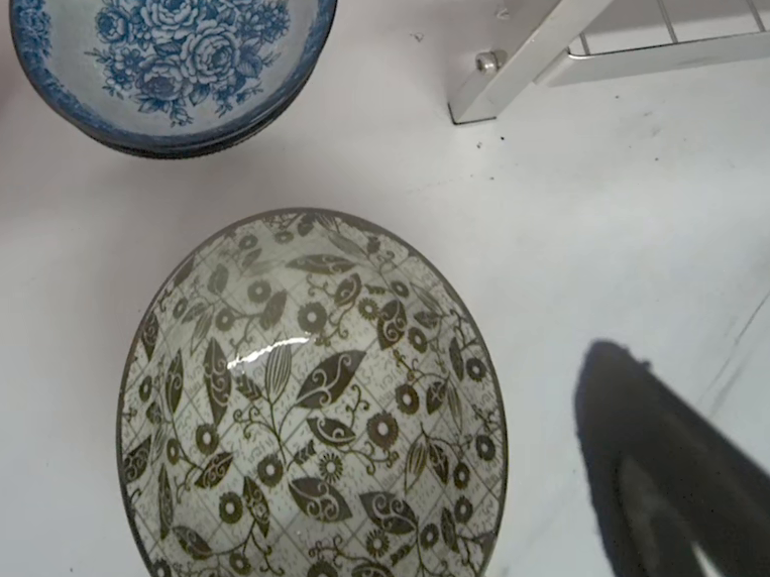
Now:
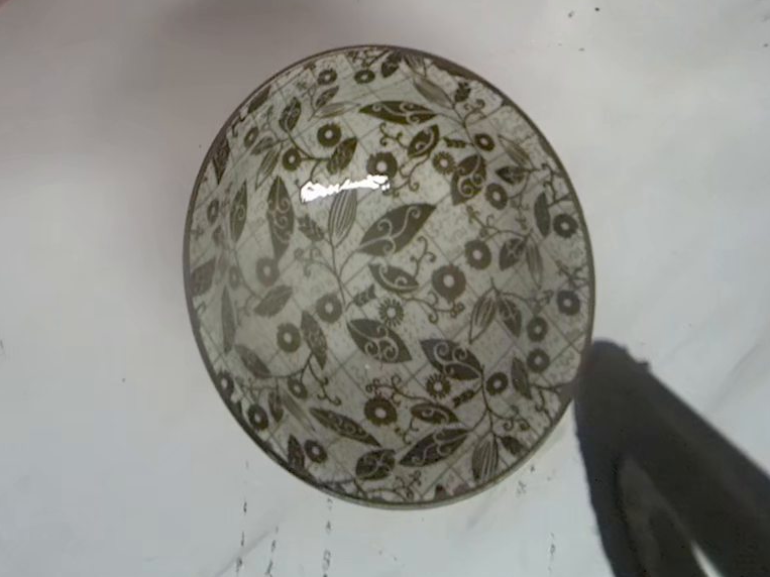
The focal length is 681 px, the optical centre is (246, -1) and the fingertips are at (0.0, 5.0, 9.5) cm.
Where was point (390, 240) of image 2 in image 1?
[325, 391]
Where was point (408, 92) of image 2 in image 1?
[326, 246]
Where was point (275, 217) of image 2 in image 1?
[213, 380]
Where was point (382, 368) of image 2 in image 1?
[324, 529]
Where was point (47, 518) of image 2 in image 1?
out of view
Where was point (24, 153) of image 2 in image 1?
out of view
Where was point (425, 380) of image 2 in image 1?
[365, 538]
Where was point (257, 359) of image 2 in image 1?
[198, 538]
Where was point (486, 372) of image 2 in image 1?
[420, 524]
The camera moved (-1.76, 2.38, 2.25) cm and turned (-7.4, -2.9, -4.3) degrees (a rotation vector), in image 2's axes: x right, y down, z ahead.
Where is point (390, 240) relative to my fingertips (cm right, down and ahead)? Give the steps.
Same point in image 1: (325, 391)
Lens distortion: small
Without the rotation = (325, 391) rotated by (7.4, 2.9, 4.3) degrees = (329, 289)
Parallax in x = 329 - 390 = -61 px
Pixels from centre = 329 - 246 = 83 px
Depth = (focal length * move right - pixels from centre * move ahead) / parallax = (681 * (-1.76) - 83 * 2.25) / (-61) = (-1198.56 - 186.75) / (-61) = -1385.31 / (-61) = 22.7 cm
Right of the camera: about 4.8 cm
Down from the camera: about 7.6 cm
Offset = (right, down, depth) - fingertips = (4.8, 7.6, 22.7) - (0.0, 5.0, 9.5) = (4.8, 2.6, 13.2) cm
Would closing now pinch that exact spot? no
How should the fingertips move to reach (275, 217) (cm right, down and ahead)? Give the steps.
Same point in image 1: (213, 380)
Lens distortion: small, but non-square pixels can throw off triangulation
Depth by eye: about 22.8 cm
Right of the camera: about 1.0 cm
Down from the camera: about 6.8 cm
Offset = (right, down, depth) - fingertips = (1.0, 6.8, 22.8) - (0.0, 5.0, 9.5) = (1.0, 1.8, 13.3) cm
Would closing now pinch that exact spot? no
